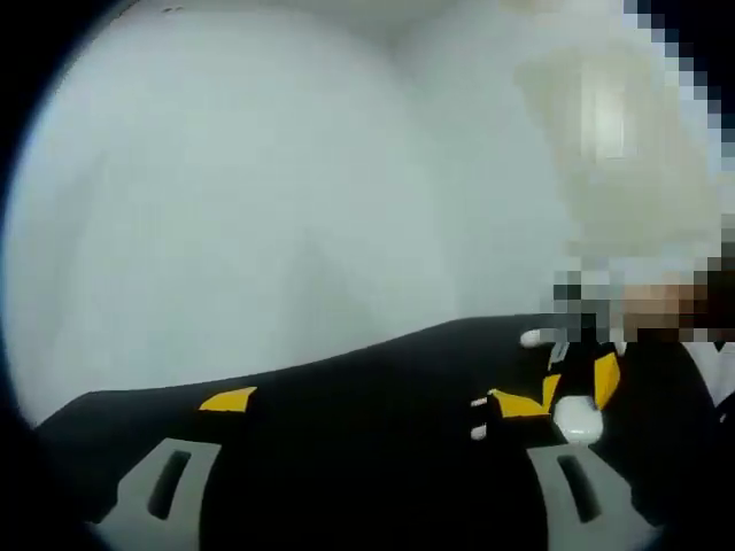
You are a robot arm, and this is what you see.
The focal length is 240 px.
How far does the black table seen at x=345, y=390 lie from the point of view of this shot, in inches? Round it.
13
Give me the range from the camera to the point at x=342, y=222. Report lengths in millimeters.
651
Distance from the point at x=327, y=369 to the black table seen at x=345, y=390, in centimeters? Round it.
15
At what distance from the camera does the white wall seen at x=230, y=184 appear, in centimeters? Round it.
47
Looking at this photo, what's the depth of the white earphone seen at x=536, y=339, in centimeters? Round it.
34
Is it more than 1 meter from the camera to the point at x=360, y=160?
no
